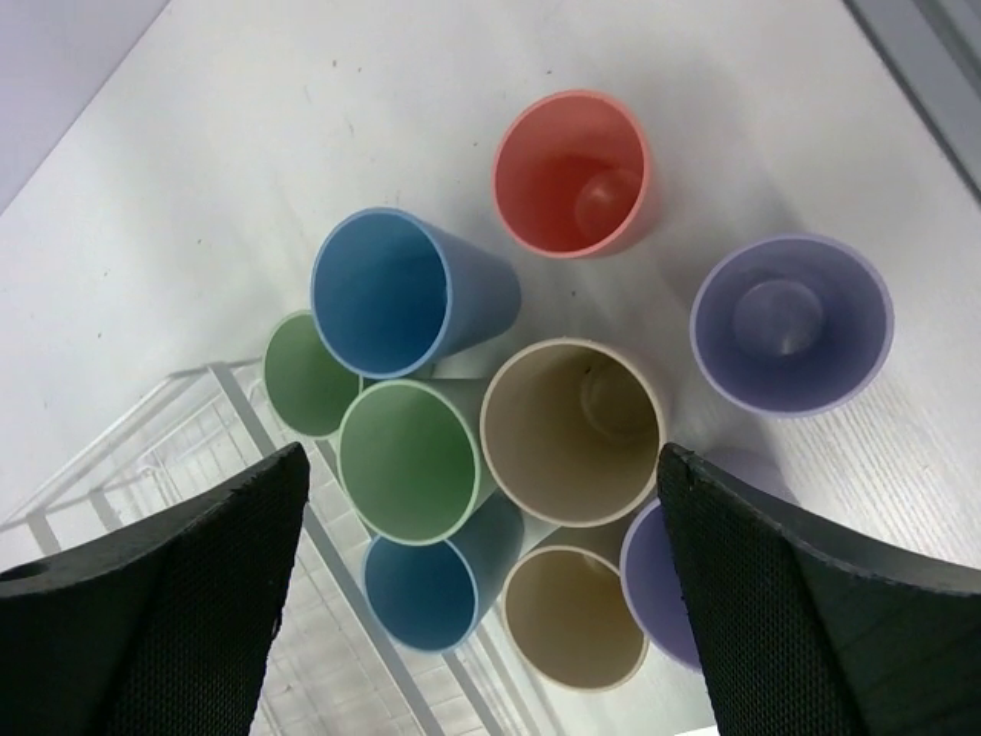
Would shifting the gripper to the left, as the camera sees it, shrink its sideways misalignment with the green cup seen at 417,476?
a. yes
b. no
a
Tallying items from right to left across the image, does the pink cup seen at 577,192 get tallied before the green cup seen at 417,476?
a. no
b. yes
b
